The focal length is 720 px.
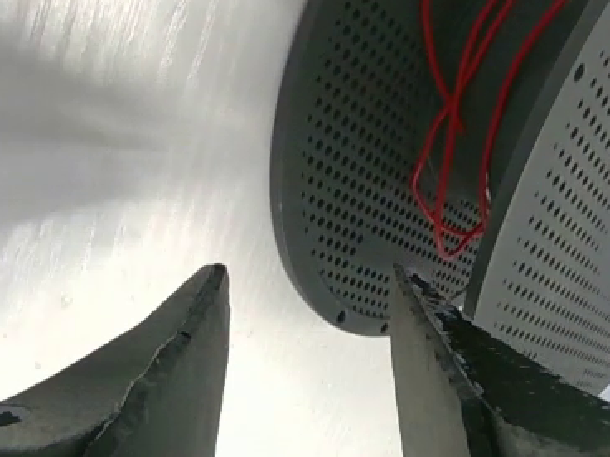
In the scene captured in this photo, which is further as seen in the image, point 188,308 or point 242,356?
point 242,356

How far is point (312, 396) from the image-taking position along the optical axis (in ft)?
0.883

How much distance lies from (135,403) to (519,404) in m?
0.041

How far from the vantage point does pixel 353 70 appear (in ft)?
0.589

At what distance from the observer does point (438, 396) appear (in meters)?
0.088

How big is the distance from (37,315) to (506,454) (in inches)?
4.84

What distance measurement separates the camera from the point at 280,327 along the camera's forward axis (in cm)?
22.9

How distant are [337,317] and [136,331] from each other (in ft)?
0.459

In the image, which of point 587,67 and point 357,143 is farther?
point 357,143

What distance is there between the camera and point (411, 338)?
112mm

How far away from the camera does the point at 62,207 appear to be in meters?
0.146

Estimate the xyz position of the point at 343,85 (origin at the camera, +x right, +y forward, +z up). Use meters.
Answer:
(0.009, 0.180, 0.037)

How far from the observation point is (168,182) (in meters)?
0.163

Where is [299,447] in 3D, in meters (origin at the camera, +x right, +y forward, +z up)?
(-0.004, 0.285, -0.087)

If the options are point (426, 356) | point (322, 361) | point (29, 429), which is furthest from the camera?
point (322, 361)

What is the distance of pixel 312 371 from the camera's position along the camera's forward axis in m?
0.259

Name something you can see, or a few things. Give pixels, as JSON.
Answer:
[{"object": "red cable", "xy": [489, 37]}]

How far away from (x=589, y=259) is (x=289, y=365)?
0.106 meters
